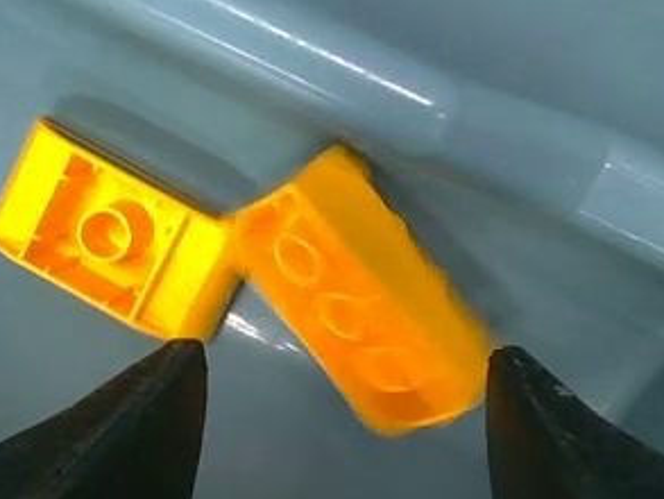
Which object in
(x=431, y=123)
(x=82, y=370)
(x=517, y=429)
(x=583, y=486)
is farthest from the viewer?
(x=82, y=370)

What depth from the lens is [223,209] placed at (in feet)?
0.72

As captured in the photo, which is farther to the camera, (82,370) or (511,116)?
(82,370)

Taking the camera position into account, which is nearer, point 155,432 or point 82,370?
point 155,432

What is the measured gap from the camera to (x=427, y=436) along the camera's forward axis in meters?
0.23

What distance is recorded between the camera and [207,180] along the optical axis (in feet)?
0.73

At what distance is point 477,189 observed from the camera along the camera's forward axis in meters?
0.16

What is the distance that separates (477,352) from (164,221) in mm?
79

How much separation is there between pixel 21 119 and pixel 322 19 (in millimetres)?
116

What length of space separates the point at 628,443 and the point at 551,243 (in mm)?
105

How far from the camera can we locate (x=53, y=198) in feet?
0.70

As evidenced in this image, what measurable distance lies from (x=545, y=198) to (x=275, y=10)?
5.8cm

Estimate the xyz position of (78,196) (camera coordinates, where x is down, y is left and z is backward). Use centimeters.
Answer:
(-1.3, 6.0, -21.2)

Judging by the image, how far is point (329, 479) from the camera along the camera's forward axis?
225 millimetres

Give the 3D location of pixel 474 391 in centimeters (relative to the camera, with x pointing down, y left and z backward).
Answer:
(2.9, -3.0, -18.2)

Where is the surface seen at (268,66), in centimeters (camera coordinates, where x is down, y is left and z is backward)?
(-2.9, 1.0, -14.3)

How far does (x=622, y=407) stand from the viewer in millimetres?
209

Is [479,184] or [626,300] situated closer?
[479,184]

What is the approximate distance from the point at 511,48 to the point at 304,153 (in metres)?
0.05

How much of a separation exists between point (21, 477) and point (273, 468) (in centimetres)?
13.7

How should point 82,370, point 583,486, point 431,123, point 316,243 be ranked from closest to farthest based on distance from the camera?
point 583,486 → point 431,123 → point 316,243 → point 82,370

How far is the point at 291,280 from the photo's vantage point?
190 millimetres

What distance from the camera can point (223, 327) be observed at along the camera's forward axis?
0.755ft
